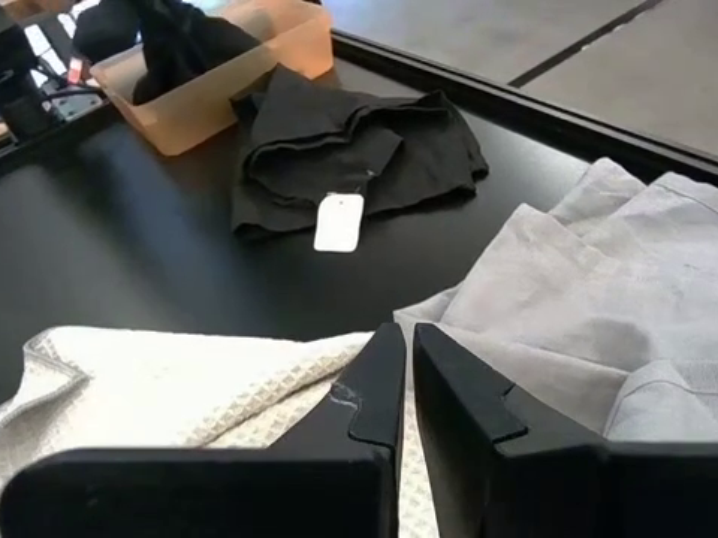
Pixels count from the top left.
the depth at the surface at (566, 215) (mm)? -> 333 mm
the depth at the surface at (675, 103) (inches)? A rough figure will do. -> 72 in
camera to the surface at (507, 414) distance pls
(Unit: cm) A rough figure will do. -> 7 cm
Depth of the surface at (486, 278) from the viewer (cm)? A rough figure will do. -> 29 cm
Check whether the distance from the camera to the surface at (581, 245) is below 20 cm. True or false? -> false
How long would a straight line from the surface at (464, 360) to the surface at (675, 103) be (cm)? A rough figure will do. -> 221 cm
